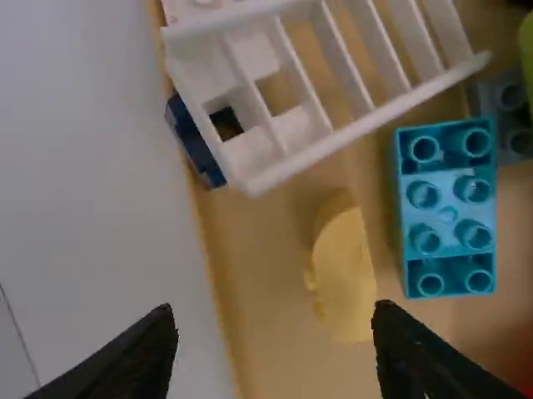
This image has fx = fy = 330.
To bring the tool in line with the blue studded block seen at <447, 209>, nudge it right.
In the gripper's forward direction, the gap from the tips to the blue studded block seen at <447, 209> measures 0.036m.
The planar move that aligns the end effector with the white ladder-like rack seen at <303, 126> is 0.008m to the right and 0.051m up.
In the wrist view, the vertical jog that puts the tool tip in line with the blue studded block seen at <447, 209> is 0.018m up.
